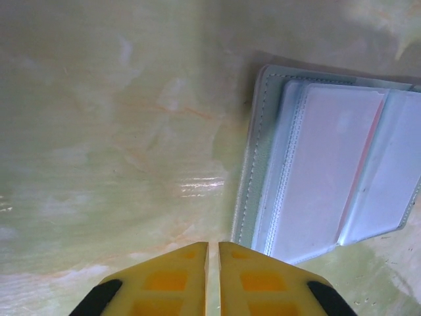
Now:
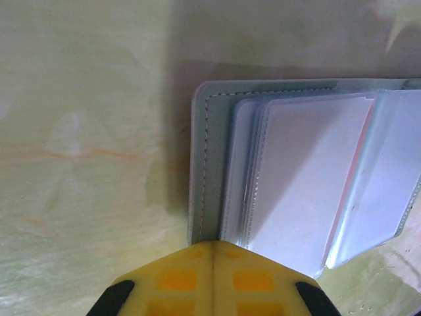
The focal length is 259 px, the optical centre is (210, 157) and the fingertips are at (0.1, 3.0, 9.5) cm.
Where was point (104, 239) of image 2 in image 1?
[178, 181]
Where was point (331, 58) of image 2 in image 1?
[354, 62]
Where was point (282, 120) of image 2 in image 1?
[316, 99]
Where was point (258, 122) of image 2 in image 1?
[299, 99]
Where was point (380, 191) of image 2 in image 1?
[388, 180]
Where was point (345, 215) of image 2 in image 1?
[356, 196]
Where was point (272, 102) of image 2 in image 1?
[310, 84]
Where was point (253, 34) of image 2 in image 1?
[300, 37]
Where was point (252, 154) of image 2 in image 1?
[293, 124]
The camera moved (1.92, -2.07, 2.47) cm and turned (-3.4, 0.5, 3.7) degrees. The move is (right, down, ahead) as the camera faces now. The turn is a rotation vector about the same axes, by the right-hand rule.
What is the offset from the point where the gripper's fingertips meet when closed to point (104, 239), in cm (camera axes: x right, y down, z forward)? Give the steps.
Match in image 1: (178, 181)
Lens distortion: small
Corrected for the turn = (178, 181) rotated by (3.4, -0.5, -3.7) degrees = (177, 168)
Parallax in x = 177 - 104 = 73 px
Pixels from centre = 177 - 210 = -33 px
Depth = (focal length · move right - pixels from centre · move ahead) / parallax = (259 · 1.92 - (-33) · 2.47) / 73 = (497.28 - (-81.51)) / 73 = 578.79 / 73 = 7.9 cm
Right of the camera = (x - centre x) · depth / focal length = (104 - 210) · 7.9 / 259 = -3.2 cm
Down from the camera = (y - centre y) · depth / focal length = (239 - 157) · 7.9 / 259 = 2.5 cm
From the fingertips = (right, down, depth) - fingertips = (-3.2, 2.5, 7.9) - (0.1, 3.0, 9.5) = (-3.3, -0.5, -1.6) cm
Between the fingers? maybe
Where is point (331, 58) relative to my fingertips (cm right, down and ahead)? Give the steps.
Match in image 1: (354, 62)
Lens distortion: small
Corrected for the turn = (354, 62) rotated by (3.4, -0.5, -3.7) degrees = (348, 35)
Parallax in y = 35 - 58 = -23 px
Pixels from centre = 35 - 157 = -122 px
Depth = (focal length · move down - pixels from centre · move ahead) / parallax = (259 · (-2.07) - (-122) · 2.47) / (-23) = (-536.13 - (-301.34)) / (-23) = -234.79 / (-23) = 10.2 cm
Right of the camera = (x - centre x) · depth / focal length = (331 - 210) · 10.2 / 259 = 4.8 cm
Down from the camera = (y - centre y) · depth / focal length = (58 - 157) · 10.2 / 259 = -3.9 cm
From the fingertips = (right, down, depth) - fingertips = (4.8, -3.9, 10.2) - (0.1, 3.0, 9.5) = (4.7, -6.9, 0.7) cm
Between the fingers? no
